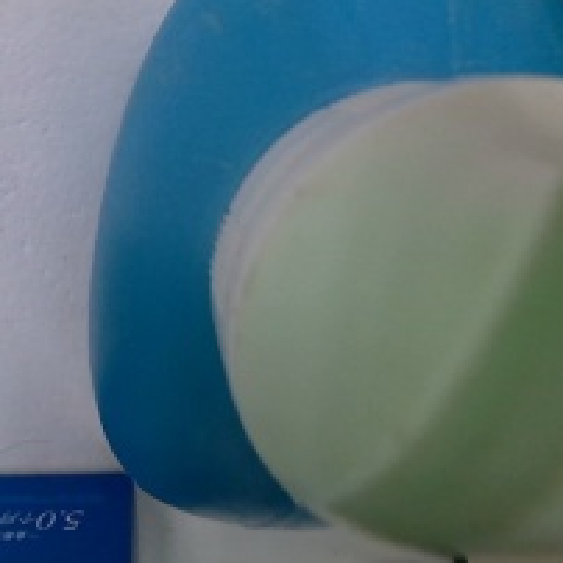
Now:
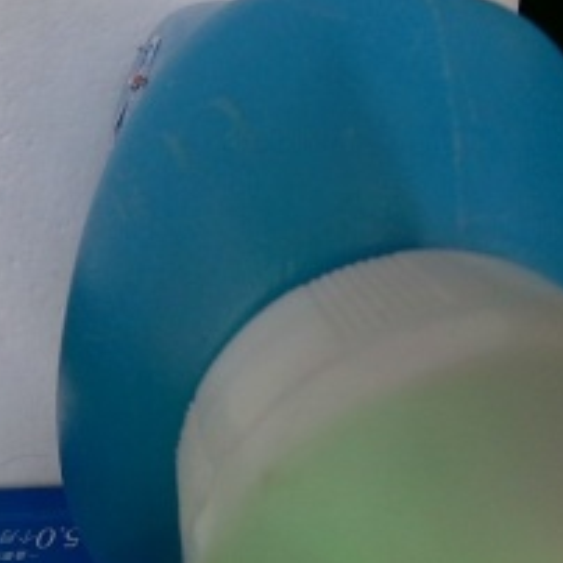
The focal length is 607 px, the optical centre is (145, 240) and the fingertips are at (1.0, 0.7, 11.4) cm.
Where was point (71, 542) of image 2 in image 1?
[71, 525]
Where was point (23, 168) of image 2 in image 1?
[39, 154]
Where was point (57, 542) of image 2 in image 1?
[57, 524]
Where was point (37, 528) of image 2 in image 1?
[37, 511]
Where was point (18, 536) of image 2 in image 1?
[18, 518]
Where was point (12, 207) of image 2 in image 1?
[27, 192]
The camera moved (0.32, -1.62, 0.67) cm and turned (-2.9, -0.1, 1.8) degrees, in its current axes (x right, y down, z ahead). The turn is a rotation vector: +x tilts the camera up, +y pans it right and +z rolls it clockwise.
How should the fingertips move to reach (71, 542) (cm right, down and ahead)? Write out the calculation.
Same point in image 1: (71, 525)
Lens distortion: small
With the camera's turn undone = (71, 525) rotated by (2.9, 0.1, -1.8) degrees = (82, 490)
Disparity in y = 490 - 542 = -52 px
Pixels from centre = 490 - 240 = 250 px
Depth = (focal length * move down - pixels from centre * move ahead) / disparity = (607 * (-1.62) - 250 * 0.67) / (-52) = (-983.34 - 167.5) / (-52) = -1150.84 / (-52) = 22.1 cm
Right of the camera = (x - centre x) * depth / focal length = (71 - 145) * 22.1 / 607 = -2.7 cm
Down from the camera = (y - centre y) * depth / focal length = (542 - 240) * 22.1 / 607 = 11.0 cm
From the fingertips = (right, down, depth) - fingertips = (-2.7, 11.0, 22.1) - (1.0, 0.7, 11.4) = (-3.7, 10.3, 10.7) cm
Would closing now pinch that exact spot? no
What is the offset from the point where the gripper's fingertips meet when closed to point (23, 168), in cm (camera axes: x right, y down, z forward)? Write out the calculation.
Same point in image 1: (39, 154)
Lens distortion: small
With the camera's turn undone = (39, 154) rotated by (2.9, 0.1, -1.8) degrees = (36, 126)
Disparity in y = 126 - 168 = -42 px
Pixels from centre = 126 - 240 = -114 px
Depth = (focal length * move down - pixels from centre * move ahead) / disparity = (607 * (-1.62) - (-114) * 0.67) / (-42) = (-983.34 - (-76.38)) / (-42) = -906.96 / (-42) = 21.6 cm
Right of the camera = (x - centre x) * depth / focal length = (23 - 145) * 21.6 / 607 = -4.3 cm
Down from the camera = (y - centre y) * depth / focal length = (168 - 240) * 21.6 / 607 = -2.6 cm
From the fingertips = (right, down, depth) - fingertips = (-4.3, -2.6, 21.6) - (1.0, 0.7, 11.4) = (-5.3, -3.3, 10.2) cm
Would closing now pinch that exact spot? no
